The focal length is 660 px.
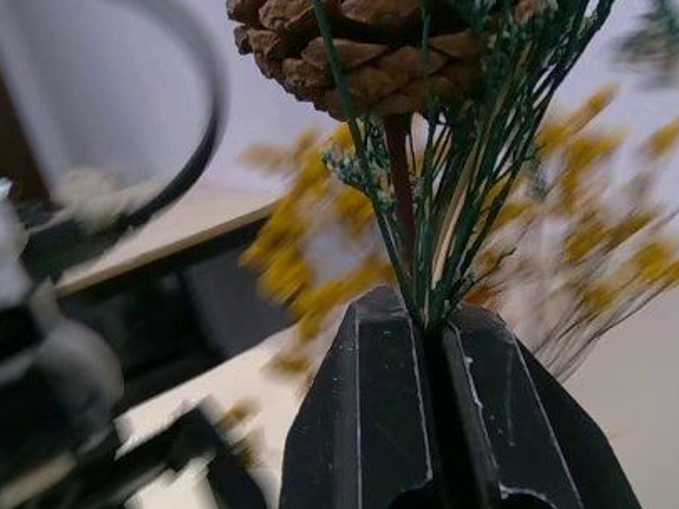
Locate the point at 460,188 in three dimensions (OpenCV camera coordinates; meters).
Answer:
(0.016, -0.009, 0.087)

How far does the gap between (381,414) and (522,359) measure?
0.02m

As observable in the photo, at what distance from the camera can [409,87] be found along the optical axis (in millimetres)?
83

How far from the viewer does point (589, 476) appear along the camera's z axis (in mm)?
61

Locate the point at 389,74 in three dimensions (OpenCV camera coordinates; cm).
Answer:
(0.6, -2.2, 8.2)

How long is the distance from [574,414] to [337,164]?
0.153 feet

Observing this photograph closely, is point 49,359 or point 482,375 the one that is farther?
point 49,359

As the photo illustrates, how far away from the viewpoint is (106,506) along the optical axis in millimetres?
202

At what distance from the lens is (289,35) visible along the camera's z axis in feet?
0.29

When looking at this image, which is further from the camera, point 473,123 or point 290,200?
point 290,200

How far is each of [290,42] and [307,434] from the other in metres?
0.05

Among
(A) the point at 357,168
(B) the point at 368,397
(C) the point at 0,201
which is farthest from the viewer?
(C) the point at 0,201

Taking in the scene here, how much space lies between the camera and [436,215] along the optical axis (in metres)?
0.09

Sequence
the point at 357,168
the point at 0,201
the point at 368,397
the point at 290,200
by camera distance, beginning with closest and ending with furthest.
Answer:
the point at 368,397 < the point at 357,168 < the point at 0,201 < the point at 290,200

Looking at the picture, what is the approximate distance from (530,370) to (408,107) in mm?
35

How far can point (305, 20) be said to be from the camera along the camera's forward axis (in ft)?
0.28

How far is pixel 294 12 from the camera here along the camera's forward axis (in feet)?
0.28

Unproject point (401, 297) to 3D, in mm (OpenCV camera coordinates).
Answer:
(8, 6, 87)

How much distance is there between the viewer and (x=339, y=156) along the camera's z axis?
0.310 ft

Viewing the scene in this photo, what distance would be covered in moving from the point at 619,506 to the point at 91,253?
16.0 cm

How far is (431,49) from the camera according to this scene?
0.08m
